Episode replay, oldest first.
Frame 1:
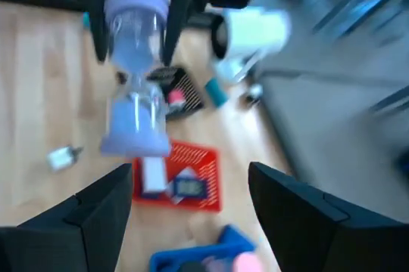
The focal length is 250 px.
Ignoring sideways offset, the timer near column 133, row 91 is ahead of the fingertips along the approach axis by 0.048 m.
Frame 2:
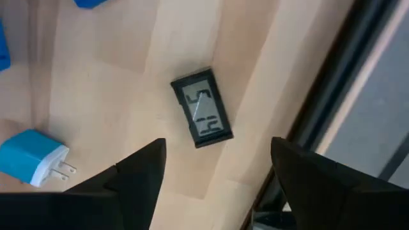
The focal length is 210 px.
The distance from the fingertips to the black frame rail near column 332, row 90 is 0.121 m.
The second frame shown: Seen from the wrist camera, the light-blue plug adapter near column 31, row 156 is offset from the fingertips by 0.154 m left.
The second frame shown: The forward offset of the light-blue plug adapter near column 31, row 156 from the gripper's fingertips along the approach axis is 0.052 m.
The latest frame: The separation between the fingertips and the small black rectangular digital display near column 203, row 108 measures 0.071 m.
